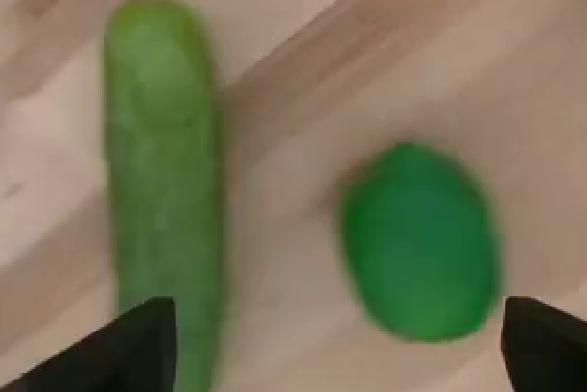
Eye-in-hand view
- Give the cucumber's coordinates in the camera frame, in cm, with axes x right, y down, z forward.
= -3.0, -0.1, 16.9
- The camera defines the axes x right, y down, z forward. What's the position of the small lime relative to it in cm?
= 4.0, 0.7, 17.2
